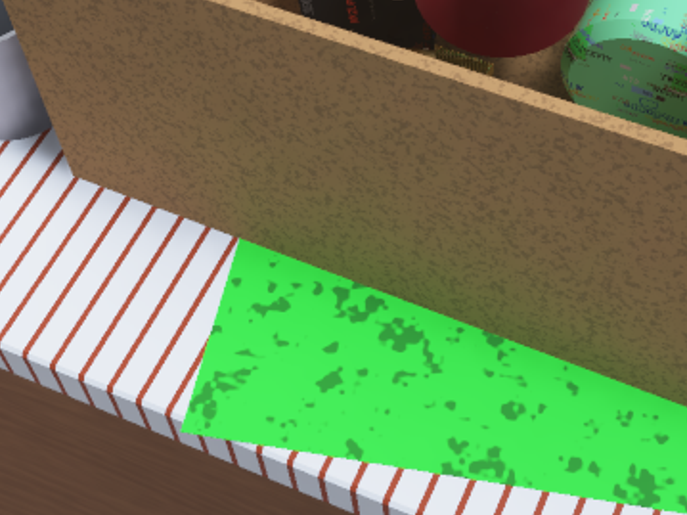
* **camera depth of the jar at (666,6):** 23 inches
* **nearer of pixel (259,226) and pixel (676,303):** Pixel (676,303)
* **distance camera to pixel (651,332):** 22 inches
* **pixel (672,188) z distance from camera:** 19 inches
* **true distance pixel (672,188) to the jar at (666,6):** 6 inches
* **pixel (433,81) compared to pixel (222,129), nearer:** Pixel (433,81)
* **distance between pixel (651,332) and pixel (259,226):** 7 inches
* **viewer distance to pixel (389,253):** 24 inches
